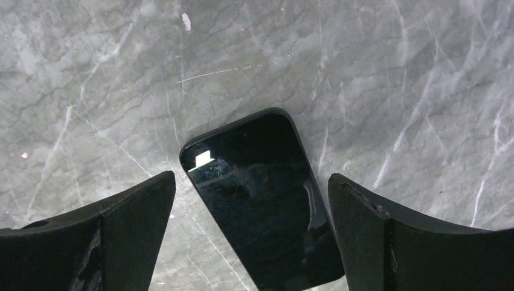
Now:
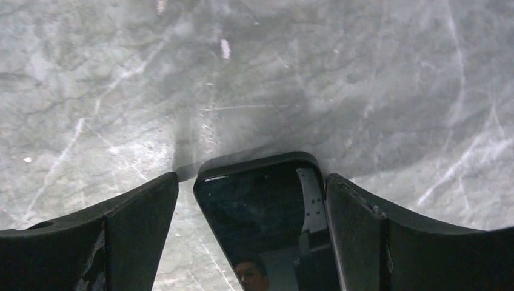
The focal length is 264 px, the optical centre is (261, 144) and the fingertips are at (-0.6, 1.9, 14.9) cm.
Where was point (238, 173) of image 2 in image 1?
[217, 135]
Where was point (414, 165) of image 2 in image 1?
[380, 110]
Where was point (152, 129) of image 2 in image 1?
[133, 107]
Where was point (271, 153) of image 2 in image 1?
[245, 115]
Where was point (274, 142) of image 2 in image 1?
[245, 104]
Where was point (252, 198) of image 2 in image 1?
[235, 158]
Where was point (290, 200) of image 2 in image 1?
[272, 157]
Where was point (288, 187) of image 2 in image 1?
[267, 142]
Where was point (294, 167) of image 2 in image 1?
[270, 121]
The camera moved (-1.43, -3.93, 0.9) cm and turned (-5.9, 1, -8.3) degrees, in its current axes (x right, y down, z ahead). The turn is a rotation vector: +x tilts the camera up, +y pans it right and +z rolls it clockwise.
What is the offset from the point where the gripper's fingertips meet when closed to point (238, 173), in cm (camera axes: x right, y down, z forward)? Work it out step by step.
In image 1: (217, 135)
Lens distortion: small
Without the rotation = (217, 135) rotated by (5.9, -1, 8.3) degrees = (216, 101)
Parallax in y = 101 − 173 = -72 px
Pixels from centre = 101 − 144 = -43 px
Depth = (focal length × move down − pixels from centre × move ahead) / parallax = (264 × (-3.93) − (-43) × 0.9) / (-72) = (-1037.52 − (-38.7)) / (-72) = -998.82 / (-72) = 13.9 cm
Right of the camera = (x − centre x) × depth / focal length = (238 − 261) × 13.9 / 264 = -1.2 cm
Down from the camera = (y − centre y) × depth / focal length = (173 − 144) × 13.9 / 264 = 1.5 cm
From the fingertips = (right, down, depth) − fingertips = (-1.2, 1.5, 13.9) − (-0.6, 1.9, 14.9) = (-0.6, -0.4, -1.0) cm
Would closing now pinch that exact spot? maybe
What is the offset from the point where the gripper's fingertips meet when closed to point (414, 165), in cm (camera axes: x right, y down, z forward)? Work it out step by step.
In image 1: (380, 110)
Lens distortion: small
Without the rotation = (380, 110) rotated by (5.9, -1, 8.3) degrees = (382, 100)
Parallax in y = 100 − 165 = -65 px
Pixels from centre = 100 − 144 = -44 px
Depth = (focal length × move down − pixels from centre × move ahead) / parallax = (264 × (-3.93) − (-44) × 0.9) / (-65) = (-1037.52 − (-39.6)) / (-65) = -997.92 / (-65) = 15.4 cm
Right of the camera = (x − centre x) × depth / focal length = (414 − 261) × 15.4 / 264 = 8.9 cm
Down from the camera = (y − centre y) × depth / focal length = (165 − 144) × 15.4 / 264 = 1.2 cm
From the fingertips = (right, down, depth) − fingertips = (8.9, 1.2, 15.4) − (-0.6, 1.9, 14.9) = (9.5, -0.7, 0.5) cm
Would closing now pinch that exact spot? no
